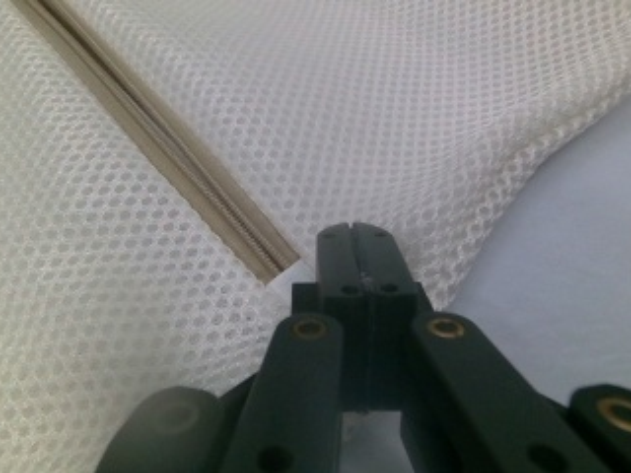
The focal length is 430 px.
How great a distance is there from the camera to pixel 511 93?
0.143 metres

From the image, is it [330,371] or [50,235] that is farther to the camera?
[50,235]

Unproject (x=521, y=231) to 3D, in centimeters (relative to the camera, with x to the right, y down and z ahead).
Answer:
(6.7, -0.2, 13.9)

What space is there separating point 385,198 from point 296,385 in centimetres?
6.8

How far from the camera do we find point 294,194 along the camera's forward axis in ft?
0.372

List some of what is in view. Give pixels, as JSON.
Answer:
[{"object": "mesh", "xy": [446, 127]}]

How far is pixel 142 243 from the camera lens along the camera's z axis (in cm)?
10.3

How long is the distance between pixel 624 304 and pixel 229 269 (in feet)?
0.367

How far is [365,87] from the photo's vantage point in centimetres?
16.0

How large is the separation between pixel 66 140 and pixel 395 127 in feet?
0.338

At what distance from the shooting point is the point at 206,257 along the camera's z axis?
101 mm

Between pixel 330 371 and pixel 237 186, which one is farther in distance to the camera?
pixel 237 186

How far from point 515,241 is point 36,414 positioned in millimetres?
138

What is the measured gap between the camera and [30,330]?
9.4 centimetres

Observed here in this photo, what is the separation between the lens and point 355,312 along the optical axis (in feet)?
0.249

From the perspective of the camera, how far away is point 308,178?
0.118m

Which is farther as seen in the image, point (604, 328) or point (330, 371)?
point (604, 328)

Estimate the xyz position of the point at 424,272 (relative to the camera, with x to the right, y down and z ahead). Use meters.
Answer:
(0.025, 0.008, 0.097)
